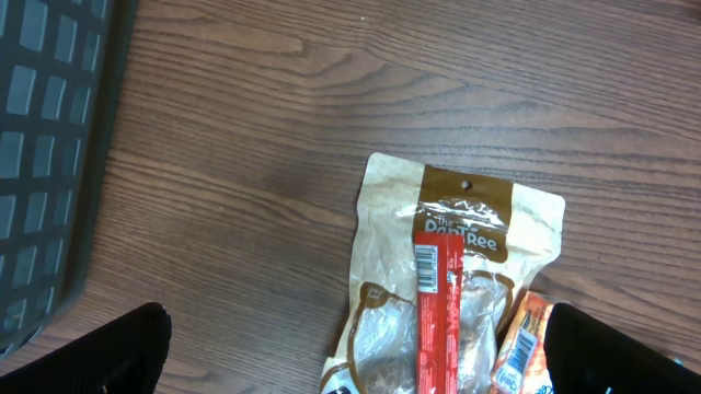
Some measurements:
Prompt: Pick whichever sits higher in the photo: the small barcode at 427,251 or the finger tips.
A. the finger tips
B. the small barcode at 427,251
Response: B. the small barcode at 427,251

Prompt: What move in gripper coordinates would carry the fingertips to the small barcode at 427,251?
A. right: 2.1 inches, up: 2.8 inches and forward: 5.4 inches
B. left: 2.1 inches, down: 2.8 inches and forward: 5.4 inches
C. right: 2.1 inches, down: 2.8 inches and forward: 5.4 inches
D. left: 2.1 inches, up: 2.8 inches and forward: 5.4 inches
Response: C. right: 2.1 inches, down: 2.8 inches and forward: 5.4 inches

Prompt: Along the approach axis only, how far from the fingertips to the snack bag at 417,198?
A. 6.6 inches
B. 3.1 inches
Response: A. 6.6 inches

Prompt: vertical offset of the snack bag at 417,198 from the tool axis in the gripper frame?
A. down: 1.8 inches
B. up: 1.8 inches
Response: A. down: 1.8 inches

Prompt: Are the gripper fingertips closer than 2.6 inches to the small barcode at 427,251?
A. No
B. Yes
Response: A. No

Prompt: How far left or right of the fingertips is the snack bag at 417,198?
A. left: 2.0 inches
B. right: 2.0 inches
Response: B. right: 2.0 inches

